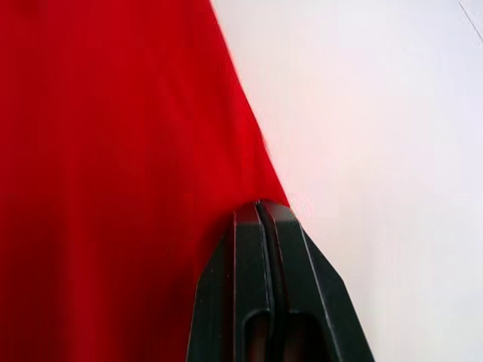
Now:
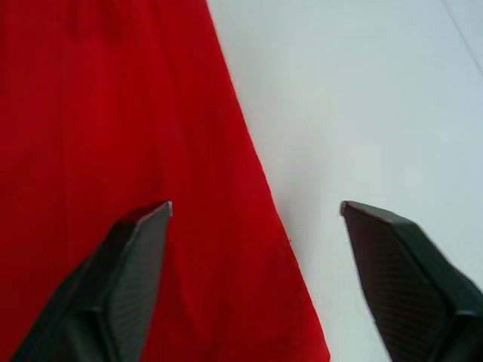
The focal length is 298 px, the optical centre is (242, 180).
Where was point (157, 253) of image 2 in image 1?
on the gripper
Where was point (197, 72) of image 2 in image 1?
[202, 41]
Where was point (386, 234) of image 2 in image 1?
on the gripper
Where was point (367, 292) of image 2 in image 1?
on the gripper
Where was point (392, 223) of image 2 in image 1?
on the gripper
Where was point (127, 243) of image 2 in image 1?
on the gripper
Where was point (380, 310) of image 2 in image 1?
on the gripper
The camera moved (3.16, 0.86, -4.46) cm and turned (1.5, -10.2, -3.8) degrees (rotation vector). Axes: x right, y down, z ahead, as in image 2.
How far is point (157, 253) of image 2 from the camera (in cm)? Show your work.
Same point in image 1: it moves with the camera, so can't triangulate
Depth by eye ≈ 8.5 cm
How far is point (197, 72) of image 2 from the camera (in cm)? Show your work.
Same point in image 1: (202, 41)
Lens distortion: small
Without the rotation = (202, 41) rotated by (-1.5, 10.2, 3.8) degrees = (264, 51)
Disparity in x = 264 − 197 = 67 px
Pixels from centre = 264 − 242 = 22 px
Depth = (focal length × move right − pixels from centre × move ahead) ÷ disparity = (298 × 3.16 − 22 × (-4.46)) ÷ 67 = (941.68 − (-98.12)) ÷ 67 = 1039.8 ÷ 67 = 15.5 cm
